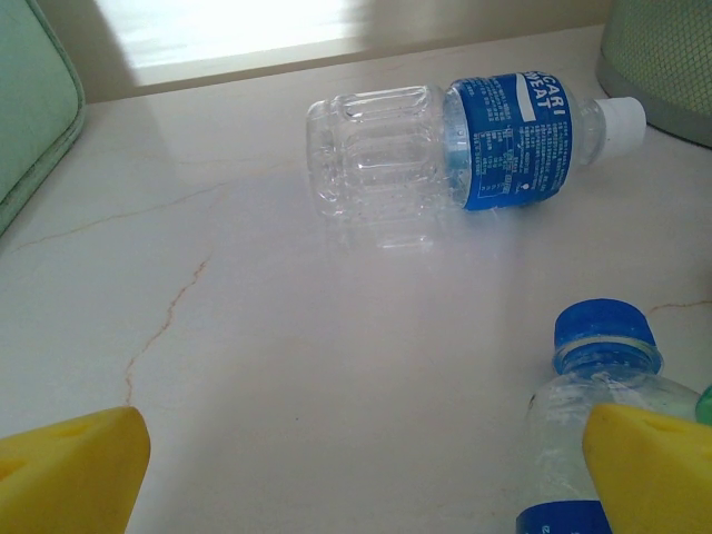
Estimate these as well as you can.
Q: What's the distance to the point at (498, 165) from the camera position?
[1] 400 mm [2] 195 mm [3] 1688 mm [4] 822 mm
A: 2
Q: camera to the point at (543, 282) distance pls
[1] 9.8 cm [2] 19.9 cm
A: 2
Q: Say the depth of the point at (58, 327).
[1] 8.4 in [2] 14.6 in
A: 1
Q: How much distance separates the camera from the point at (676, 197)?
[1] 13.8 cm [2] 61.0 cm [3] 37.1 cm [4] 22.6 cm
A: 4
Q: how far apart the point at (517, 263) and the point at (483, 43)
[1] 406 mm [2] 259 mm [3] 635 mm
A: 2
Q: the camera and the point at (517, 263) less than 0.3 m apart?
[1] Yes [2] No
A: 1
